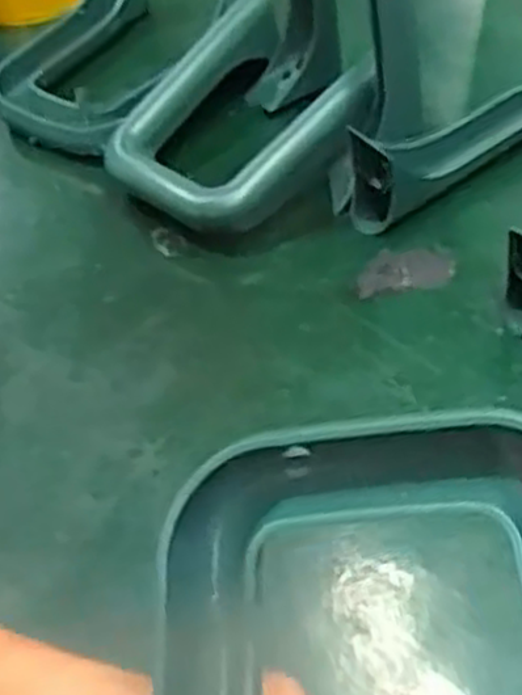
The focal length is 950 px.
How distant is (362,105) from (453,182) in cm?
6.5

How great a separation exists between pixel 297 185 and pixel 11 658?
0.30 m

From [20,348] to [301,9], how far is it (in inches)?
9.99

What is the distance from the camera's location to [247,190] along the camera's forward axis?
19.59 inches

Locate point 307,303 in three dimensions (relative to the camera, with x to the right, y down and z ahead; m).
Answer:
(0.024, -0.022, 0.480)

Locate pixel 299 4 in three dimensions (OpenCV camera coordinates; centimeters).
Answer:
(2.3, -19.9, 55.0)

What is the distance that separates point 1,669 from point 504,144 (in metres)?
0.38

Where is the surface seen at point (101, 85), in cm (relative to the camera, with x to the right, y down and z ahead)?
(-9.8, -16.3, 60.2)

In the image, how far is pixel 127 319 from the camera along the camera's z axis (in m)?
0.49

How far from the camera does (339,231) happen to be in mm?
513

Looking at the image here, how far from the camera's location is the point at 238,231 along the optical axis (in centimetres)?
50.3

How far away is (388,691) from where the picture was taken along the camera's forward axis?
0.34 metres

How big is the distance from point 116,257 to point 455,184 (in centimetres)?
19.0

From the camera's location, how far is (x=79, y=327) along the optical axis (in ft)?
1.58

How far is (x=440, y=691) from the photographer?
0.34 m

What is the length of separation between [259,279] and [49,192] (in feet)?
0.51

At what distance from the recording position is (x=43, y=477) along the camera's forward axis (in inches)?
16.56

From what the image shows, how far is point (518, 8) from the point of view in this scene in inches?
25.19
